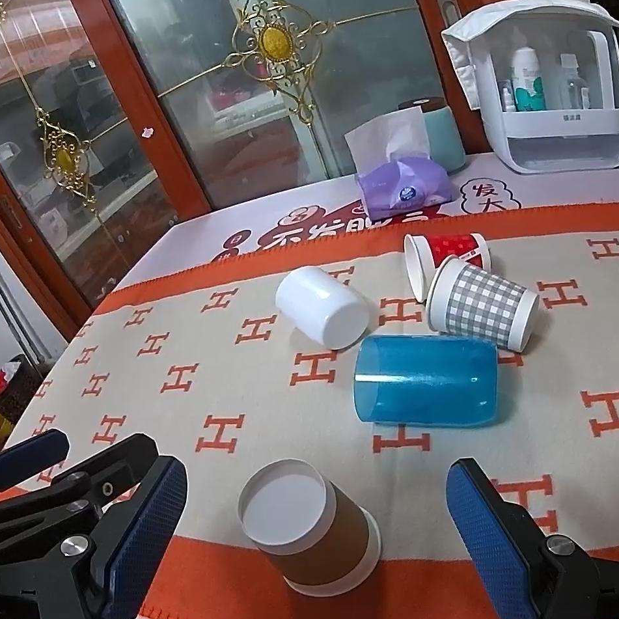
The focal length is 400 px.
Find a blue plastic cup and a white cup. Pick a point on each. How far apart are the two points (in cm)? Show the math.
Blue plastic cup: pixel (420, 381), depth ≈ 27.9 cm
White cup: pixel (322, 307), depth ≈ 38.4 cm
Gap in the image plane ≈ 9.5 cm
Depth gap = 38.4 − 27.9 = 10.5 cm
Distance = √(gap in the image plane² + depth gap²) = √(9.5² + 10.5²) = 14.2 cm
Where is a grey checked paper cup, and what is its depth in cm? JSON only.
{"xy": [470, 301], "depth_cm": 31.4}
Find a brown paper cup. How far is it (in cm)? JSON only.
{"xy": [322, 542], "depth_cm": 19.9}
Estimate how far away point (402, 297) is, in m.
0.436
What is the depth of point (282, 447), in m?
0.345
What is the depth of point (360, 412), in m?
0.302
